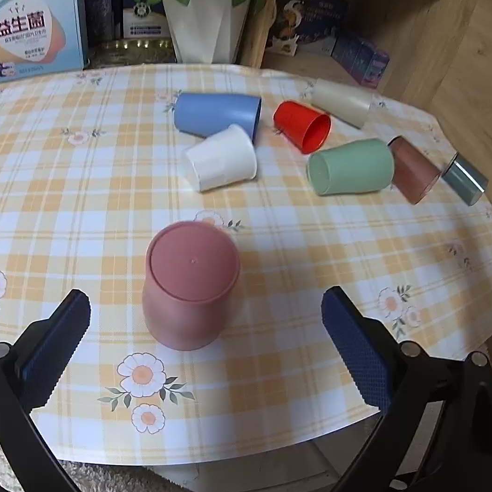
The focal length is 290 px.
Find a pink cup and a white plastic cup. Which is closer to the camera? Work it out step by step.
Pink cup: pixel (191, 258), depth ≈ 15.6 cm
White plastic cup: pixel (222, 159), depth ≈ 28.8 cm
Depths: 15.6 < 28.8
Closer to the camera: pink cup
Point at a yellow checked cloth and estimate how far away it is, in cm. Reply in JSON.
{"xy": [38, 189], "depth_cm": 29.7}
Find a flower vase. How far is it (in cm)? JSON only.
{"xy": [207, 29], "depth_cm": 43.9}
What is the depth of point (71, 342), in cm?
8.8
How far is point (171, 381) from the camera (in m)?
0.198
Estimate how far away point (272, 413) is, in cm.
18.7
